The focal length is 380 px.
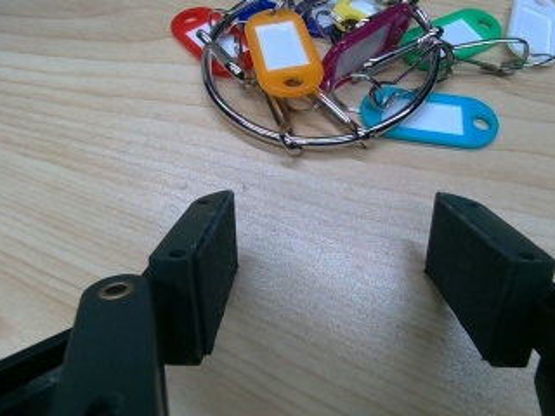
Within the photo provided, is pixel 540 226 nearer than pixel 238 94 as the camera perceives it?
Yes

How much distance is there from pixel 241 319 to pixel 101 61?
12.0 centimetres

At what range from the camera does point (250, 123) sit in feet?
0.42

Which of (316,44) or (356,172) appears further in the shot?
(316,44)

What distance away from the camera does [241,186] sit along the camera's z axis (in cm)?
12.2

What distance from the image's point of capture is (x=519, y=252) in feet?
0.21

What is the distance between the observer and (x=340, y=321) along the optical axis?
0.10 metres

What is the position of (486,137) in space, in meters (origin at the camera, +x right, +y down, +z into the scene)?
(0.072, -0.024, 0.124)

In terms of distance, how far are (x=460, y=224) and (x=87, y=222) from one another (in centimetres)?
10.5

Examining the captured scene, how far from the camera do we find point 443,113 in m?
0.13

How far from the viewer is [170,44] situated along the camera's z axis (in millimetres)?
158

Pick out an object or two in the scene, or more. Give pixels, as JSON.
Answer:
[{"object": "ring", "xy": [337, 141]}]

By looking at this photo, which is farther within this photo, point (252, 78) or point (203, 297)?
point (252, 78)

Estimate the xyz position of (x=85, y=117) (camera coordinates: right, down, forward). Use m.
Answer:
(-0.069, -0.033, 0.140)

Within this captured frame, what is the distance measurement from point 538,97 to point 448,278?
97mm

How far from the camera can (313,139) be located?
0.12 meters

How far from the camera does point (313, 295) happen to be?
10.4cm

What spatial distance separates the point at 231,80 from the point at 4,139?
0.08 metres
